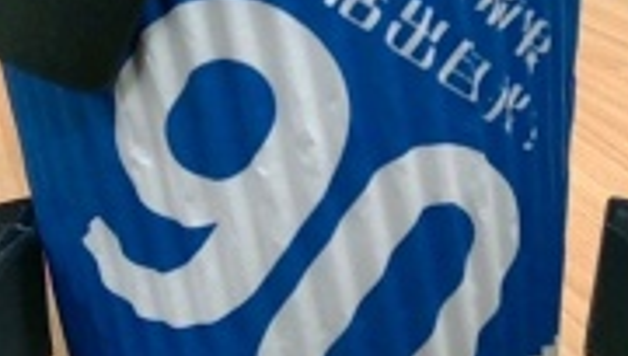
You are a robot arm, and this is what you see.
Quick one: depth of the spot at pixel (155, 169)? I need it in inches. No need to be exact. 3 inches
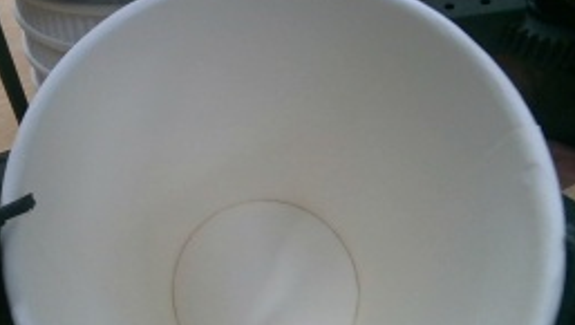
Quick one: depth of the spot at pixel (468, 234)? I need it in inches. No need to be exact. 4 inches
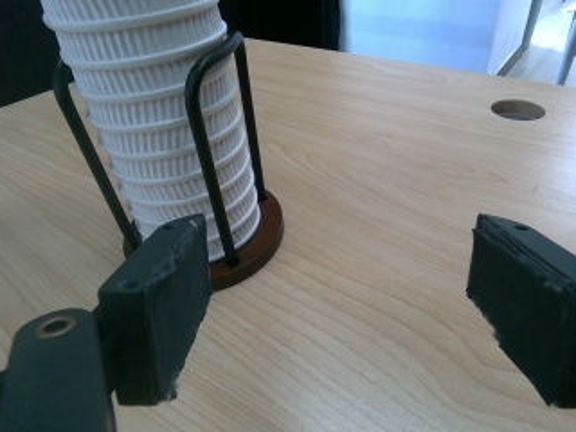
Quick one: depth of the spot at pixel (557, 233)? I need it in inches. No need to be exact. 10 inches
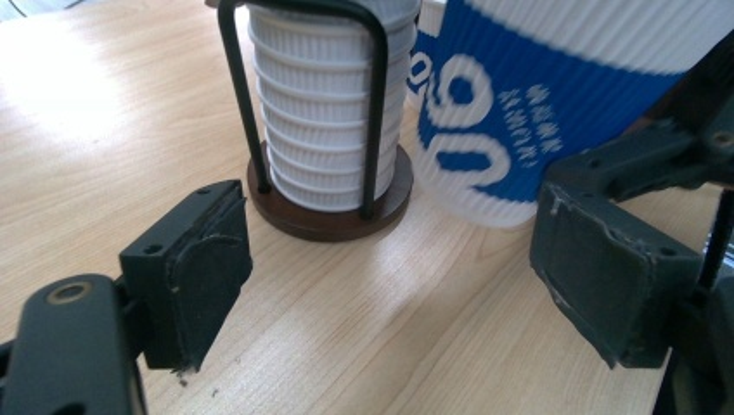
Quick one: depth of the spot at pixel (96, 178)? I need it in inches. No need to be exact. 9 inches
